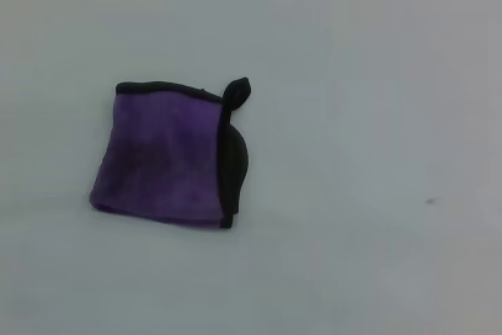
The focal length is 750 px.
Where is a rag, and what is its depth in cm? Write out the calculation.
Pixel: (169, 157)
Edge pixels: (110, 134), (247, 157)
Span in the image = √((247 − 110)² + (157 − 134)²) = 139 px
True span ≈ 10.9 cm
Distance from the camera = focal length × true span ÷ span in the image = 750 × 10.9 ÷ 139 = 58.8 cm
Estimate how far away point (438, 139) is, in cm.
59.3
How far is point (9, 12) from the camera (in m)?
0.67
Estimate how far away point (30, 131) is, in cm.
60.1
